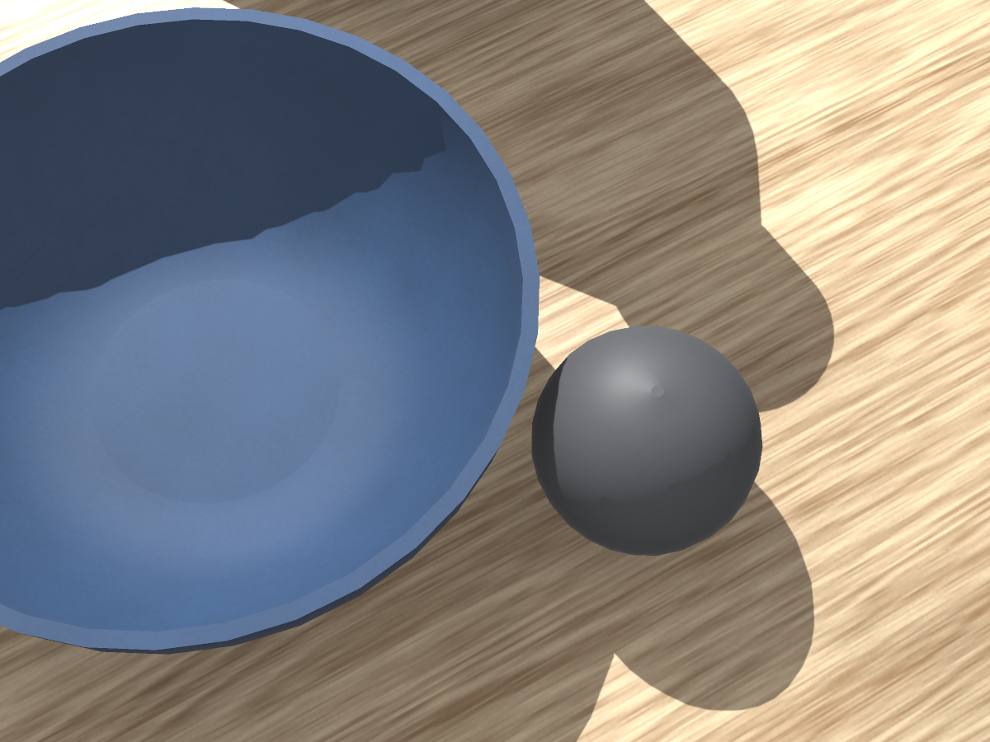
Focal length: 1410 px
Comparing the ball at pixel [646, 440] and pixel [189, 0], the more distant object is pixel [189, 0].
The scene depth at the bowl at pixel [241, 325] is 29.5 cm.
The distance between the lens and pixel [642, 522] is 24.8 cm.
Pixel [224, 701] appears at a camera distance of 26.4 cm.
The distance between the lens and pixel [604, 306] is 30.1 cm.
Pixel [147, 406] sits 28.6 cm from the camera.
